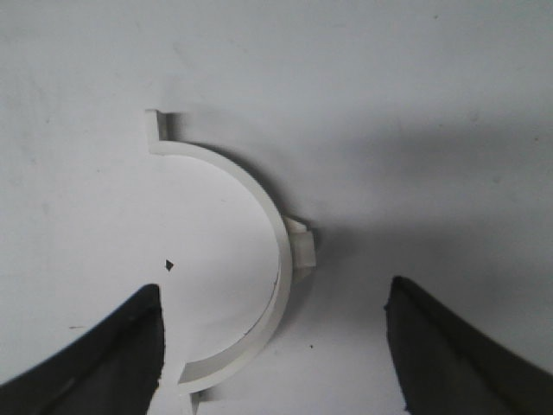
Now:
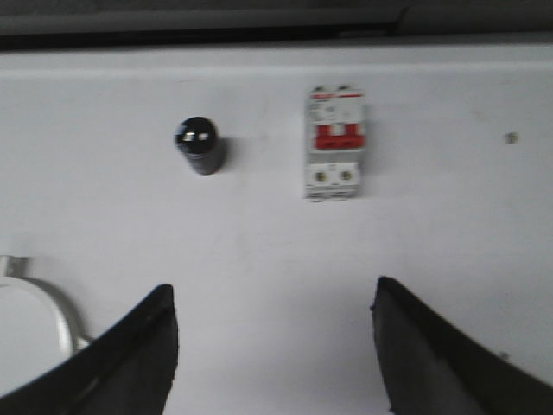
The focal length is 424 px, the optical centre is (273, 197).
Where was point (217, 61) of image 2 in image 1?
out of view
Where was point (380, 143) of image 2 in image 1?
out of view
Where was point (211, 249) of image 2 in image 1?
out of view
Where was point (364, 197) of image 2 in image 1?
out of view
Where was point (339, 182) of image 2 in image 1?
out of view
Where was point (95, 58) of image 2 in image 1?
out of view
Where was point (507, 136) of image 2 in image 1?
out of view
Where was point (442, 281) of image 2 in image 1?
[74, 171]
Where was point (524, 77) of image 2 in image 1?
out of view
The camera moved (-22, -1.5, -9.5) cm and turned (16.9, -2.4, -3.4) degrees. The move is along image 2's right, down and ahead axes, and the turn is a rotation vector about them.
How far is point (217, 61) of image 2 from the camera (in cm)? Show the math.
Same point in image 1: out of view, so can't triangulate
Estimated depth ≈ 36.2 cm
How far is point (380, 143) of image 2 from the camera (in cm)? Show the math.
Same point in image 1: out of view, so can't triangulate
Estimated depth ≈ 34.5 cm
